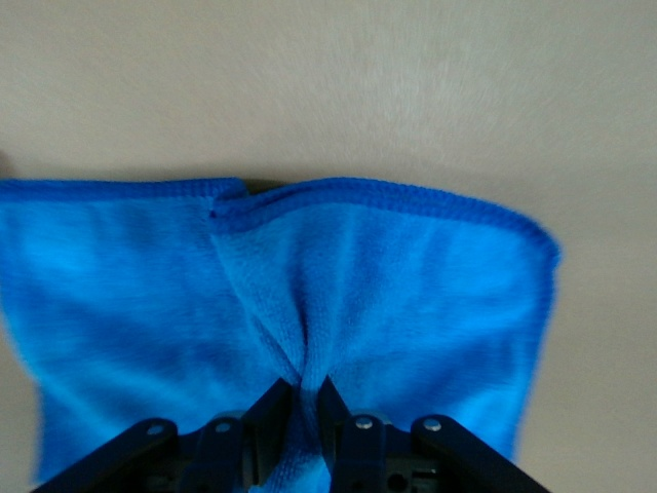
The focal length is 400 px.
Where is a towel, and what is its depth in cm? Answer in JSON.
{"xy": [308, 299], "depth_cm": 14.9}
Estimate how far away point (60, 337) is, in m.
0.169
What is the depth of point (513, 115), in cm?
15.7
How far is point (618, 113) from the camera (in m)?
0.157
